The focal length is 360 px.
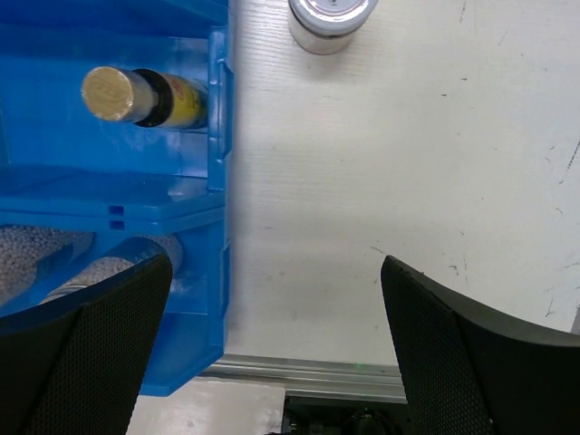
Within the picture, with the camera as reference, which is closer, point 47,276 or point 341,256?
point 47,276

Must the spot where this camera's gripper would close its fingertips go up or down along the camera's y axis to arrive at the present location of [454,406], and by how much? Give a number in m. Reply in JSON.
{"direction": "down", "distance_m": 0.027}

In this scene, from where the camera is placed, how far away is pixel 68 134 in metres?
0.338

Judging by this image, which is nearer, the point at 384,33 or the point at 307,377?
the point at 384,33

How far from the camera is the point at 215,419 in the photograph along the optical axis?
43.0 centimetres

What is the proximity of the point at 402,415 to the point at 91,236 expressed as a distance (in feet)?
1.346

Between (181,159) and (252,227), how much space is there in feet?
0.316

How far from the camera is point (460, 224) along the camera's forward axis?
36.1 centimetres

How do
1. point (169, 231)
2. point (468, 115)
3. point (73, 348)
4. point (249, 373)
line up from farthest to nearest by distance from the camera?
1. point (249, 373)
2. point (468, 115)
3. point (169, 231)
4. point (73, 348)

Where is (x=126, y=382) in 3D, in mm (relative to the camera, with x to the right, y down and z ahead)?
(-51, 50, 110)

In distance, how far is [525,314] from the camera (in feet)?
1.275

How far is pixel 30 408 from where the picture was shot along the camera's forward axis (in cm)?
7.1

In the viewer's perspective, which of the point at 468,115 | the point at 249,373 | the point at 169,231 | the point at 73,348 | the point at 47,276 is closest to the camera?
the point at 73,348

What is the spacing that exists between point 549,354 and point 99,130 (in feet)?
1.233

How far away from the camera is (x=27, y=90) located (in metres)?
0.327

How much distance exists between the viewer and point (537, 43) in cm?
31.3

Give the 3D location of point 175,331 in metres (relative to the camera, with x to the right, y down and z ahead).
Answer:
(-0.117, 0.110, 0.361)

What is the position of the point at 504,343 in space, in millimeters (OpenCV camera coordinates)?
(39, 22, 65)

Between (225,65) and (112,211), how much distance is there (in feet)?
0.453

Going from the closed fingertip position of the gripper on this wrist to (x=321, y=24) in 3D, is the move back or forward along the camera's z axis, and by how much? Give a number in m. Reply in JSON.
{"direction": "forward", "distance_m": 0.079}

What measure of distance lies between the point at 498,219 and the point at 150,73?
13.49 inches

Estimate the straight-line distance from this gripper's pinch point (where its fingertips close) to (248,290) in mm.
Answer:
246

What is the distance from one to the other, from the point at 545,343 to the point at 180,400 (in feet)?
1.464

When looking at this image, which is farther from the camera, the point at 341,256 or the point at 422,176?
the point at 341,256

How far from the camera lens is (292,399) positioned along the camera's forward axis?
0.424 metres

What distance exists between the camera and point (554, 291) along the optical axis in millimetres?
381

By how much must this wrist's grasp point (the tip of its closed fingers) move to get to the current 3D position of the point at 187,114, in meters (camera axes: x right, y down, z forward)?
(-0.071, -0.098, 0.116)
